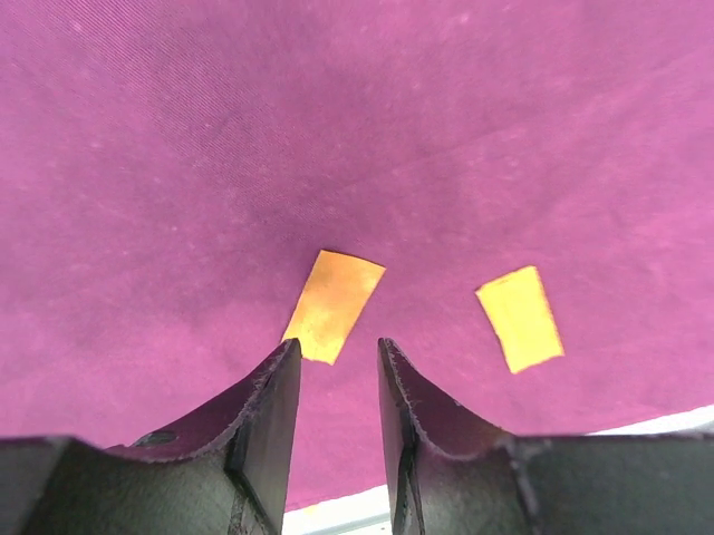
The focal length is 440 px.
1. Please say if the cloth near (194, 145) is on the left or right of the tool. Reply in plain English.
To grasp the cloth near (194, 145), the jaws have to slide left.
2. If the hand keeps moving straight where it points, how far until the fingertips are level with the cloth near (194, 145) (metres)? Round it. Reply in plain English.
The gripper's remaining advance to be level with the cloth near (194, 145) is 0.03 m.
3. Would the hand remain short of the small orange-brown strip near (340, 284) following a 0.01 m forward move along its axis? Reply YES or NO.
YES.
